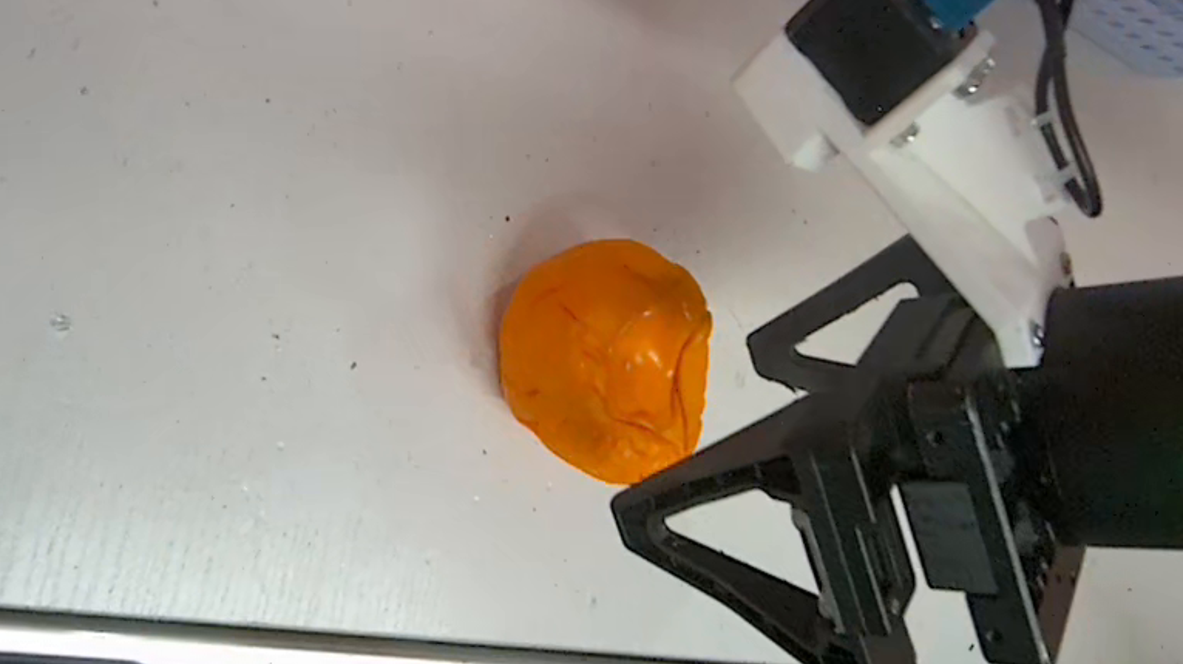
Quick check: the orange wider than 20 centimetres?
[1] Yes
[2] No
[2]
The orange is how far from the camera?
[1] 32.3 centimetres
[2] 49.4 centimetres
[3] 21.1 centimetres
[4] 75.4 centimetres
[1]
